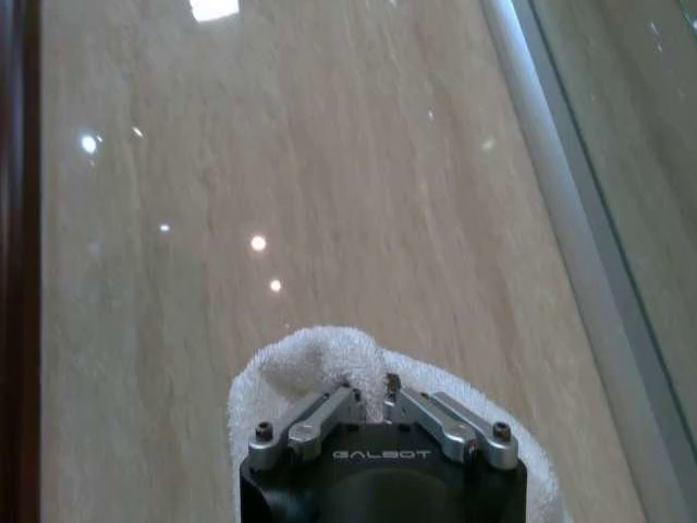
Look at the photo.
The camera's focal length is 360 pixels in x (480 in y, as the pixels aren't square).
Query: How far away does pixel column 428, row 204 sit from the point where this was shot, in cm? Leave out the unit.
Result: 32.6
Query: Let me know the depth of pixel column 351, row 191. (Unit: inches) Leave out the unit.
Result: 12.7
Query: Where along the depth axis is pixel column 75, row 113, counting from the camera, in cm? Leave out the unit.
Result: 32.2
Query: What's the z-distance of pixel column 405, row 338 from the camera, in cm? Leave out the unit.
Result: 29.9
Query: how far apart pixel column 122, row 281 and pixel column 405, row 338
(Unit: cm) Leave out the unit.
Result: 23.9
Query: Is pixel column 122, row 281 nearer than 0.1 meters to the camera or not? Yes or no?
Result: no
